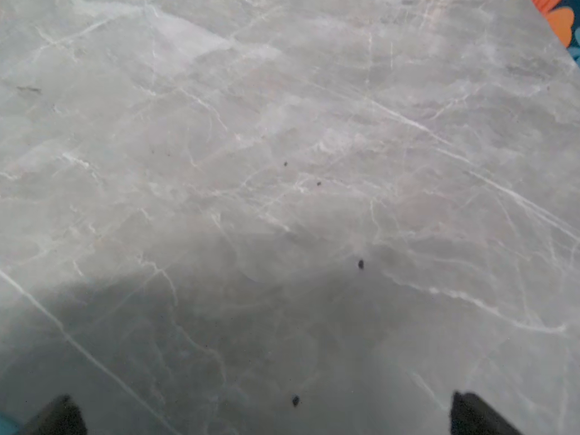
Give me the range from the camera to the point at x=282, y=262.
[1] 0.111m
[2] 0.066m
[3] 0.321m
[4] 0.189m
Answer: [4] 0.189m
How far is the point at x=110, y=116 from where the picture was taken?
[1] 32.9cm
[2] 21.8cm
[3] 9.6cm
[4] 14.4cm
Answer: [2] 21.8cm
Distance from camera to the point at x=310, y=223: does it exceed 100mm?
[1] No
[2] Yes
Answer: [2] Yes
